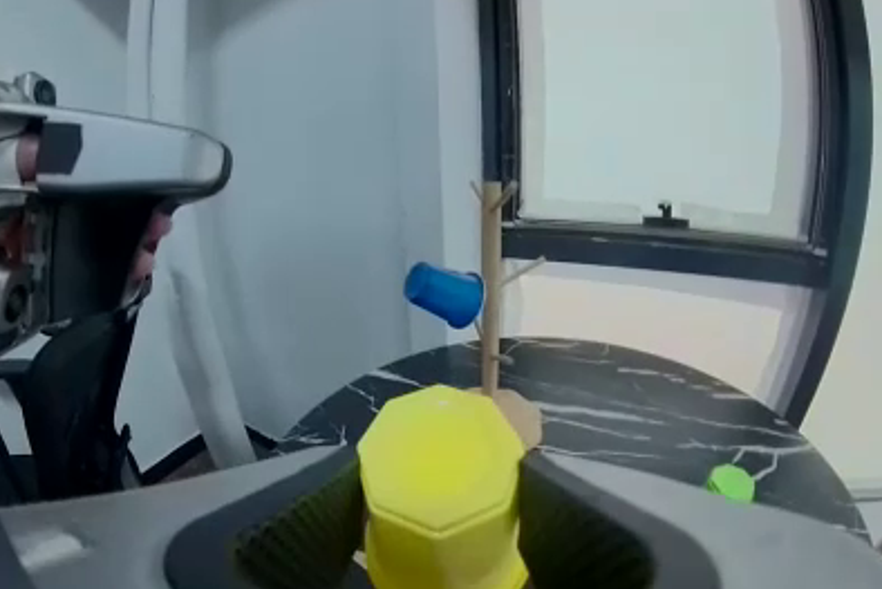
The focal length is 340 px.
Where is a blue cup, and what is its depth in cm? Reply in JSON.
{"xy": [446, 294], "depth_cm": 37.4}
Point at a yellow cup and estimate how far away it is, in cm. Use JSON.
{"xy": [442, 453], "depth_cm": 10.1}
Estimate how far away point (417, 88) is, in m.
0.58
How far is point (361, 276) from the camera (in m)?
0.78
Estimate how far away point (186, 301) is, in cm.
74.9
